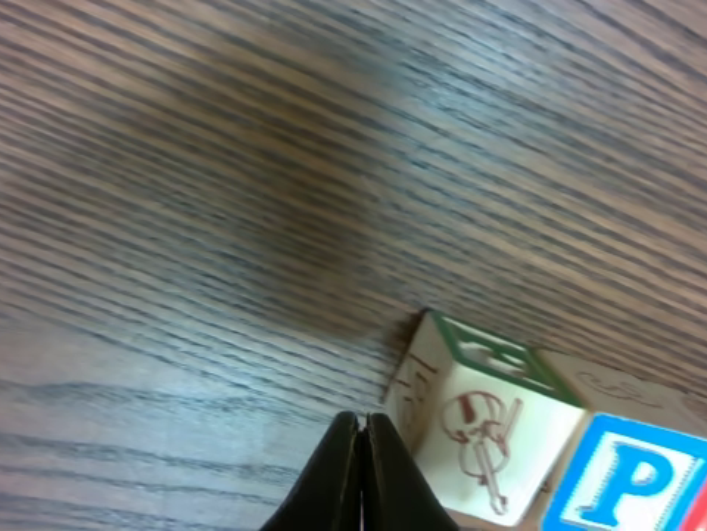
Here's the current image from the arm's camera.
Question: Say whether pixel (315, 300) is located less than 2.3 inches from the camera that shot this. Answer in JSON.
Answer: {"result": false}

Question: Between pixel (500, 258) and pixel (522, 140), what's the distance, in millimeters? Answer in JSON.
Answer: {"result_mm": 28}

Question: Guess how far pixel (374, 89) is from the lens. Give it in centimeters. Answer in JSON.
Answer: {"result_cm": 10.4}

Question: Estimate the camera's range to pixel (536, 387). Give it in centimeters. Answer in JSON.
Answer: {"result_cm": 9.4}

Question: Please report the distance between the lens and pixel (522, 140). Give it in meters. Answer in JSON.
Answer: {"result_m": 0.108}

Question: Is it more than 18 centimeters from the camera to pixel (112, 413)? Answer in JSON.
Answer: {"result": false}

